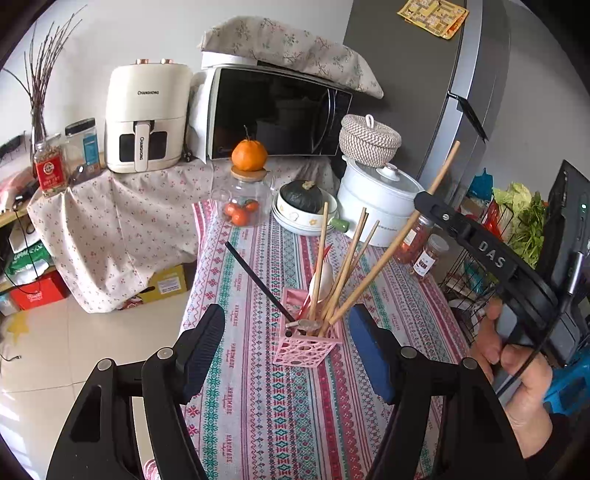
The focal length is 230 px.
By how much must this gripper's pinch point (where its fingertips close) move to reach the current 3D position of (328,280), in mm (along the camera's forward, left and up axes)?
(164, -53, -6)

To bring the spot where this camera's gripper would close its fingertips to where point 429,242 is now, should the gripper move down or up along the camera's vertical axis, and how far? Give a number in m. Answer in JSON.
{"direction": "up", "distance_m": 0.051}

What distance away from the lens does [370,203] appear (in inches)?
20.35

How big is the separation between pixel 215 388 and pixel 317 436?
0.16 m

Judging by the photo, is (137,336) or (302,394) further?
(137,336)

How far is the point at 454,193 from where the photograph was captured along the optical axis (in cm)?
94.8

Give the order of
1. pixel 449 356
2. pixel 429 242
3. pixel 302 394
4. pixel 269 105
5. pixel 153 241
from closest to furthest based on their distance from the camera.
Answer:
pixel 302 394, pixel 449 356, pixel 429 242, pixel 269 105, pixel 153 241

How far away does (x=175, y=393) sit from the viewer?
59mm

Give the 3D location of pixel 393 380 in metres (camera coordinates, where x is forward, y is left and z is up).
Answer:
(0.065, -0.038, -0.047)

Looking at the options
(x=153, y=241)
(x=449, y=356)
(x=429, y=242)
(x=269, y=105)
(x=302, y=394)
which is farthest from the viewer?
(x=153, y=241)

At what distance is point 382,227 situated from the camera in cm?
54.1

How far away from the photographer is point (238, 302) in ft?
1.26

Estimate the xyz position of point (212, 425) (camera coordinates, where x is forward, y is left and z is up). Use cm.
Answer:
(22.0, 10.1, -23.3)

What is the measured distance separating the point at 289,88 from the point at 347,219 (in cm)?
40.2

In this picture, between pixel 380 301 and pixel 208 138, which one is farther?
pixel 208 138

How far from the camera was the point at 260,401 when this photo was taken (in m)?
0.26

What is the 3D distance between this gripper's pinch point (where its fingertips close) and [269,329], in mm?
251

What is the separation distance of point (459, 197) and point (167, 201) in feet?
5.14

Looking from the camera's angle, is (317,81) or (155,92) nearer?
(155,92)

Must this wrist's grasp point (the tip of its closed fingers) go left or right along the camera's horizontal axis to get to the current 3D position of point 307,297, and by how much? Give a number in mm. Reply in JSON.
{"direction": "right", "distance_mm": 26}

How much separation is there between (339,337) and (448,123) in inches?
30.07

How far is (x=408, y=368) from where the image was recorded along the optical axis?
0.07 meters

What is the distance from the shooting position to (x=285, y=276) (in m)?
0.46

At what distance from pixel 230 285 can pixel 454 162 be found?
2.995 ft

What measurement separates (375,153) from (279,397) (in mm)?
570

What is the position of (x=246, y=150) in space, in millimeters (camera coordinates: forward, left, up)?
(460, 92, 218)

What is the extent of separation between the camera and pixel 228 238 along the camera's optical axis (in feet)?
1.66
